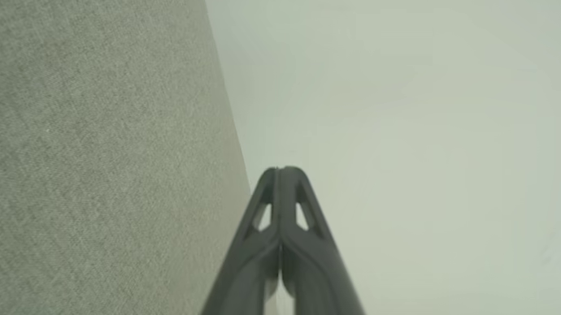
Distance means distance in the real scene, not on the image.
(1) need distance pixel x=478, y=305 to pixel x=500, y=267
Solution: Approx. 94mm.
(2) Of the two, pixel x=500, y=267 and pixel x=24, y=123, which one is farther back?
Solution: Pixel x=500, y=267.
(3) Checking: how far is pixel x=415, y=161 from pixel x=524, y=12?
Solution: Approx. 247mm.
(4) distance pixel x=24, y=123 and pixel x=413, y=53
Solution: Approx. 504mm.
(5) whether pixel x=478, y=305 is farther from the viewer than pixel x=415, y=161
Yes or no?
Solution: Yes.
(6) Figure out whether pixel x=114, y=282 or pixel x=413, y=53 is nearer the camera.
Solution: Pixel x=114, y=282.
(7) What is the distance between the camera and pixel x=524, y=12?
Solution: Approx. 489mm.
